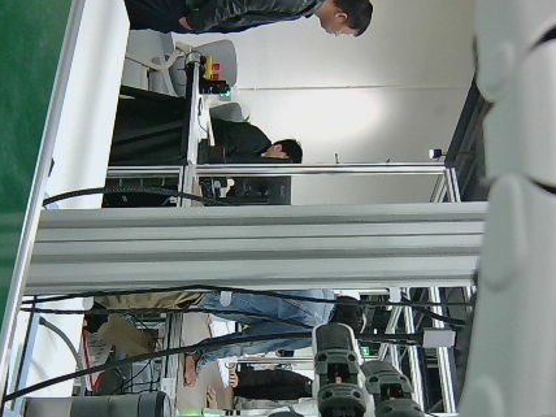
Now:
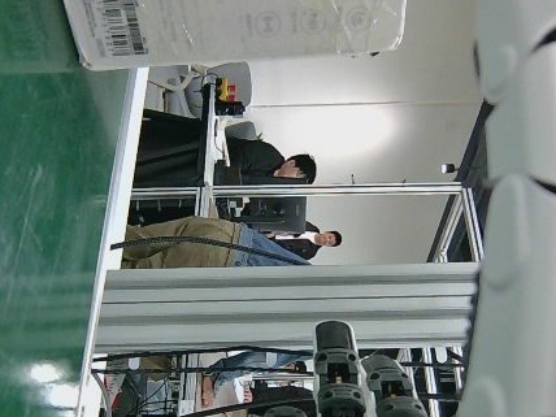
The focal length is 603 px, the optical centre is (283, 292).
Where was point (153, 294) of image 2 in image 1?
[108, 233]
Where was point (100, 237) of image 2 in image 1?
[37, 151]
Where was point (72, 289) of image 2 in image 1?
[0, 192]
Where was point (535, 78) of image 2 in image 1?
on the gripper
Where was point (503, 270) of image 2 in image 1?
on the gripper
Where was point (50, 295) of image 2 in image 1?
out of view
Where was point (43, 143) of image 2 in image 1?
out of view
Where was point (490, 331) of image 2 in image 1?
on the gripper
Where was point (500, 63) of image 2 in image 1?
on the gripper
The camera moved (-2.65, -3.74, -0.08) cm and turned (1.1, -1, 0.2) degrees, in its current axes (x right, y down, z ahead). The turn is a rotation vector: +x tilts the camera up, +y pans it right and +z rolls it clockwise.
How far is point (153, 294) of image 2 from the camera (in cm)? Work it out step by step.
In image 1: (108, 233)
Lens distortion: small
Without the rotation = (108, 233) rotated by (-1.1, 1, -0.2) degrees = (119, 246)
Shift in y = 246 − 294 = -48 px
Pixels from centre = 246 − 292 = -46 px
Depth = (focal length × move down − pixels from centre × move ahead) ÷ shift = (603 × (-3.74) − (-46) × (-0.08)) ÷ (-48) = (-2255.22 − 3.68) ÷ (-48) = -2258.9 ÷ (-48) = 47.1 cm
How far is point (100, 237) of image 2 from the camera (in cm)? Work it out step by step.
In image 1: (37, 151)
Lens distortion: small
Without the rotation = (37, 151) rotated by (-1.1, 1, -0.2) degrees = (50, 165)
Shift in y = 165 − 237 = -72 px
Pixels from centre = 165 − 292 = -127 px
Depth = (focal length × move down − pixels from centre × move ahead) ÷ shift = (603 × (-3.74) − (-127) × (-0.08)) ÷ (-72) = (-2255.22 − 10.16) ÷ (-72) = -2265.38 ÷ (-72) = 31.5 cm
